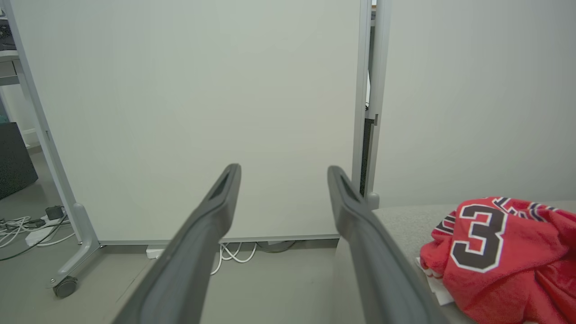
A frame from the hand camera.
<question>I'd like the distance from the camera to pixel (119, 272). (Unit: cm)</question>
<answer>I'd estimate 76.4 centimeters.</answer>
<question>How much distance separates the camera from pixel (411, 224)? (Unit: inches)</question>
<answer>I'd say 15.5 inches.</answer>
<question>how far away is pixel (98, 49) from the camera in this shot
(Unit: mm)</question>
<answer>588 millimeters, roughly.</answer>
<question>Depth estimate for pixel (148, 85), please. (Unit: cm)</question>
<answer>Roughly 62.1 centimeters from the viewpoint.</answer>
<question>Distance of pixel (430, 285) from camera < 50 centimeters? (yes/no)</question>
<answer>Yes.</answer>
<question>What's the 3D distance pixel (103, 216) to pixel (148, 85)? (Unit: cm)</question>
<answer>52.0 centimeters</answer>
